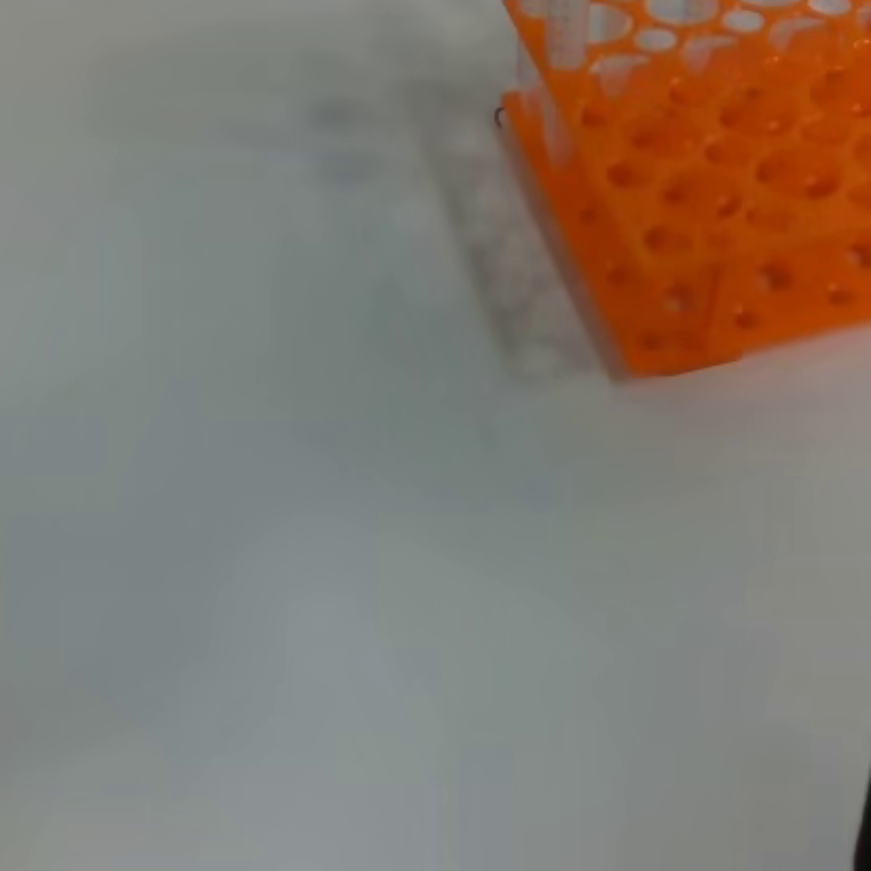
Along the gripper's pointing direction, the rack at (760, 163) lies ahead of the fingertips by 35 cm.
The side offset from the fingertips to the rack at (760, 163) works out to 14 cm to the right.
